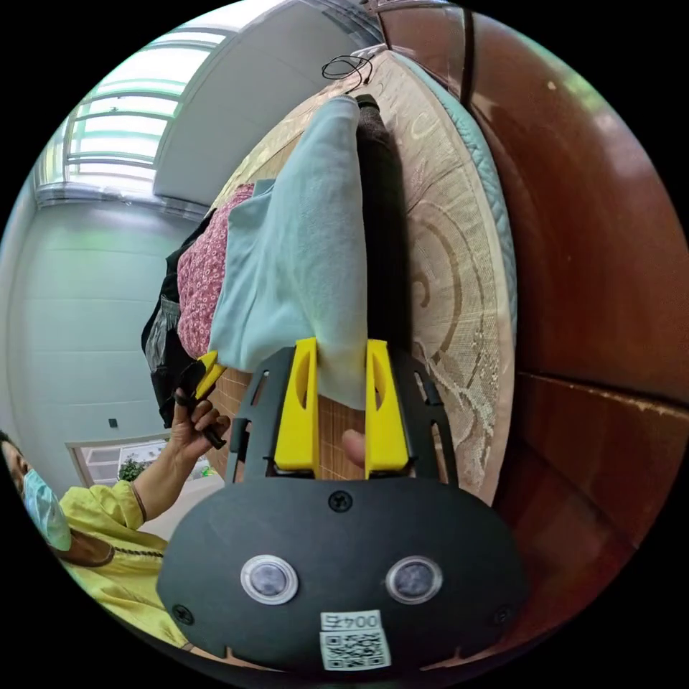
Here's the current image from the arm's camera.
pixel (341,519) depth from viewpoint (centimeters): 4
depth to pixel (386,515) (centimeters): 4
